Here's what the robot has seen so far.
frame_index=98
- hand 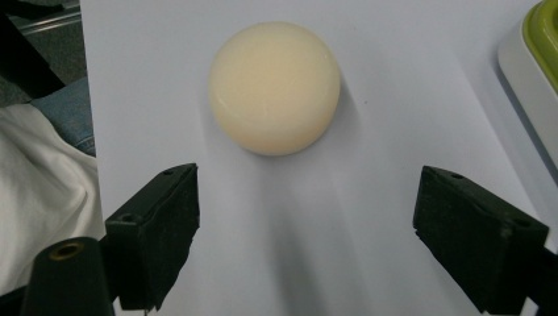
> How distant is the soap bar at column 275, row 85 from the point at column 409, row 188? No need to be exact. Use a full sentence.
The vector from the point at column 409, row 188 to the soap bar at column 275, row 85 has a length of 88 mm.
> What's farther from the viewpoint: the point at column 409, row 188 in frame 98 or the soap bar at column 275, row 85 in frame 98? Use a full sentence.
When the point at column 409, row 188 in frame 98 and the soap bar at column 275, row 85 in frame 98 are compared by camera distance, the farther is the point at column 409, row 188 in frame 98.
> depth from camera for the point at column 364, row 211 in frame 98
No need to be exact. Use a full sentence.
The point at column 364, row 211 in frame 98 has a depth from the camera of 147 mm.
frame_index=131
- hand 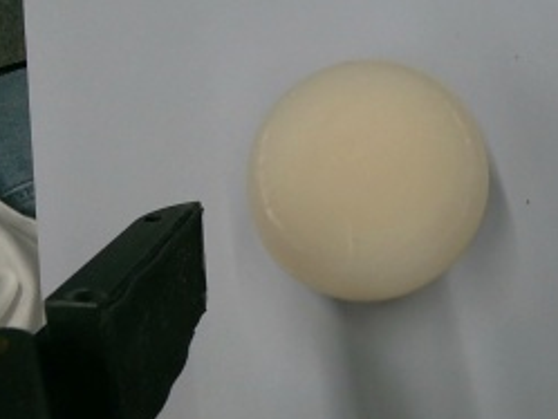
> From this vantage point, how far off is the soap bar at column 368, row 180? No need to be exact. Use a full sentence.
The distance from the camera to the soap bar at column 368, row 180 comes out to 118 mm.
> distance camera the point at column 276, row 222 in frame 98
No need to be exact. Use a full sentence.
The distance between the lens and the point at column 276, row 222 in frame 98 is 149 mm.
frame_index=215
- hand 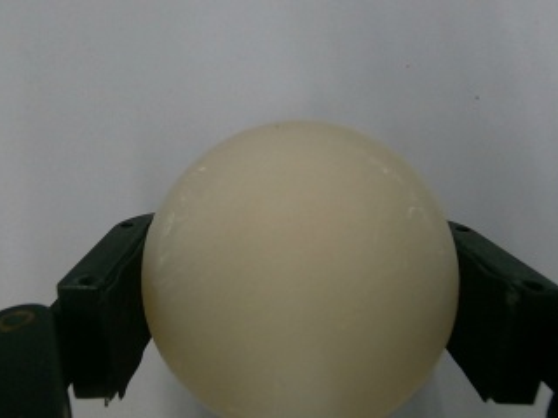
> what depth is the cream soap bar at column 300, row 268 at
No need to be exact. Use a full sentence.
The distance from the camera to the cream soap bar at column 300, row 268 comes out to 67 mm.
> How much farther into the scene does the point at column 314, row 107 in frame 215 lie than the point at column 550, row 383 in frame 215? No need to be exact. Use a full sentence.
The extra depth of the point at column 314, row 107 in frame 215 over the point at column 550, row 383 in frame 215 is 44 mm.
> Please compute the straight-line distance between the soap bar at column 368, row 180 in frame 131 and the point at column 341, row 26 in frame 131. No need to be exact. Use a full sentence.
Taking depth into account, the soap bar at column 368, row 180 in frame 131 and the point at column 341, row 26 in frame 131 are 80 mm apart.
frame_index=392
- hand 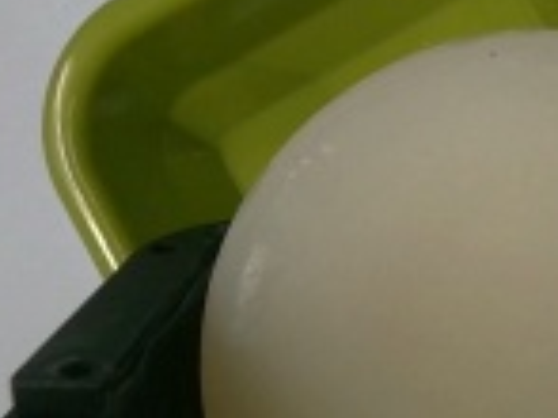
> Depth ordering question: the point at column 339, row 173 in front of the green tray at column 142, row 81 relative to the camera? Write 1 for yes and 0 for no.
1
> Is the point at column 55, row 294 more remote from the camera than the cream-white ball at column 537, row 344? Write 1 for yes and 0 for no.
1
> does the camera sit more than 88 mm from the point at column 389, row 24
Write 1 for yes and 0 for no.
1
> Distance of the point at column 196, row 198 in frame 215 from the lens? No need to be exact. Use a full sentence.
Seen from the camera, the point at column 196, row 198 in frame 215 lies at a depth of 72 mm.
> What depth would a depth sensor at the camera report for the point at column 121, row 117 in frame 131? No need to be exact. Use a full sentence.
As far as I can tell, the point at column 121, row 117 in frame 131 is 179 mm from the camera.
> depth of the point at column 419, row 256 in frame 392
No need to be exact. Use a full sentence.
Looking through the camera, the point at column 419, row 256 in frame 392 is about 70 mm away.
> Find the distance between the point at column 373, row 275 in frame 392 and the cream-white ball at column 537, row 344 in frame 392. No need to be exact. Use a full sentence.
The estimated distance from the cream-white ball at column 537, row 344 in frame 392 to the point at column 373, row 275 in frame 392 is 15 mm.
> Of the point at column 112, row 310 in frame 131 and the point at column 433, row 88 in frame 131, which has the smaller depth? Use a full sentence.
Comparing how far the point at column 112, row 310 in frame 131 and the point at column 433, row 88 in frame 131 are from the camera, the nearer is the point at column 112, row 310 in frame 131.
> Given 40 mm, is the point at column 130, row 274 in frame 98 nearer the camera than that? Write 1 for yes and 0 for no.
0
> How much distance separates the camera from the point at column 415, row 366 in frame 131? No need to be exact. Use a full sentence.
The depth of the point at column 415, row 366 in frame 131 is 142 mm.
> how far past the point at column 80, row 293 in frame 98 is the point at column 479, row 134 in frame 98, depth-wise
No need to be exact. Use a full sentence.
The point at column 479, row 134 in frame 98 sits deeper in the scene than the point at column 80, row 293 in frame 98, by 106 mm.
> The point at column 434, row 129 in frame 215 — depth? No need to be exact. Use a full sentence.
In camera coordinates, the point at column 434, row 129 in frame 215 has a depth of 112 mm.
